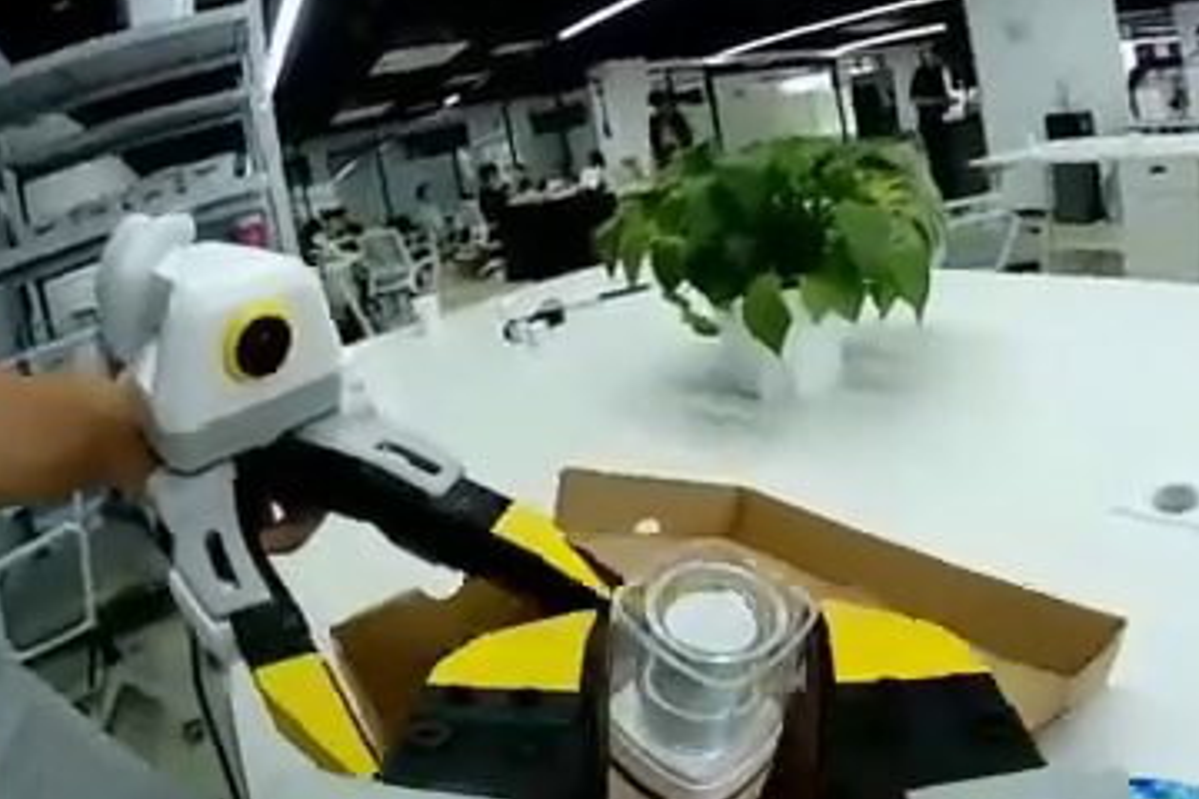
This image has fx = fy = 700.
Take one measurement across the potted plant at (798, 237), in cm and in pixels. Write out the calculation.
Real size ≈ 31.5 cm
Endpoints: (687, 321), (914, 152)
Size in the image = sqrt((914 - 687)^2 + (321 - 152)^2) = 283 px
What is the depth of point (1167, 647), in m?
0.30
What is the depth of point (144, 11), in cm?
164.0
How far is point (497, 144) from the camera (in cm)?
594.7
